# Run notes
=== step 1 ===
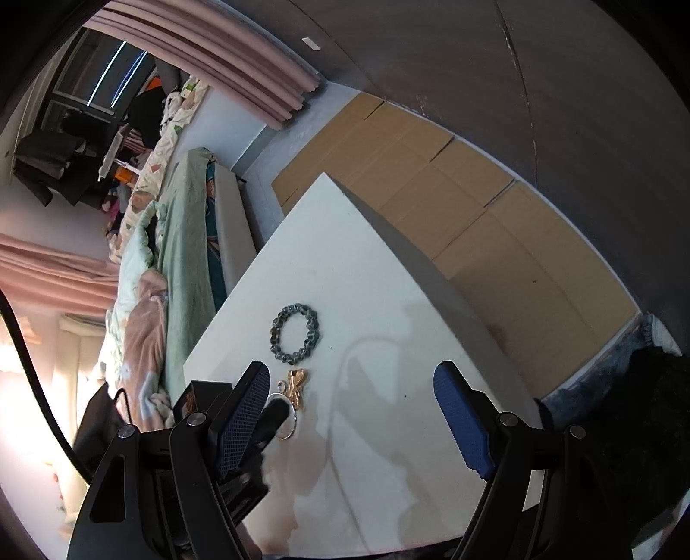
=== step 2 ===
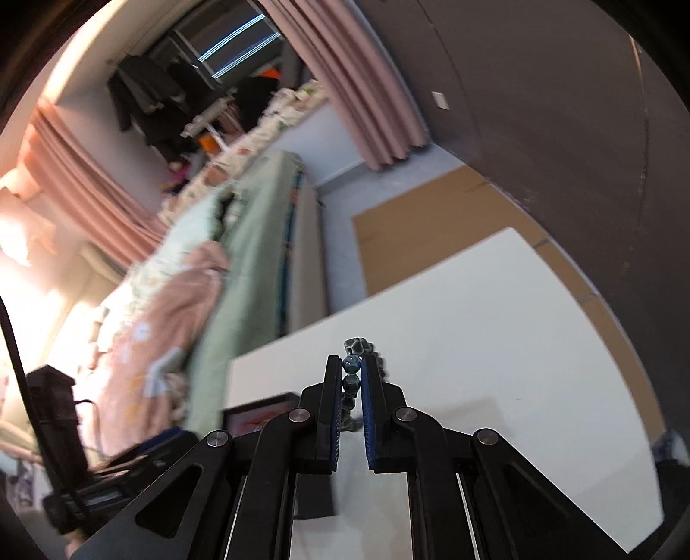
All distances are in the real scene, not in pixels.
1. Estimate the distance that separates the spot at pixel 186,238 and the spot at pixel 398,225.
0.850 m
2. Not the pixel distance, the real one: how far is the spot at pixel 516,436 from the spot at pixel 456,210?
1.002 m
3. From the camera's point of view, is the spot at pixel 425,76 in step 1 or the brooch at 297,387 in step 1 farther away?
the spot at pixel 425,76 in step 1
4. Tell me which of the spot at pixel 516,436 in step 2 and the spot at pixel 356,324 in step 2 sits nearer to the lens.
the spot at pixel 516,436 in step 2
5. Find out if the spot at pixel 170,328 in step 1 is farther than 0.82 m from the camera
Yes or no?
no
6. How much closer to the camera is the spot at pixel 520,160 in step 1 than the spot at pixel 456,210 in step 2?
0.521 m
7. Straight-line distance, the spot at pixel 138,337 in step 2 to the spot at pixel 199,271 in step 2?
0.236 m
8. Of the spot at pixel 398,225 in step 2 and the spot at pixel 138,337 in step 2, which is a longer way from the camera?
the spot at pixel 398,225 in step 2
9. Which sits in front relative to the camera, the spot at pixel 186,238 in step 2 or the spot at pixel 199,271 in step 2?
the spot at pixel 199,271 in step 2
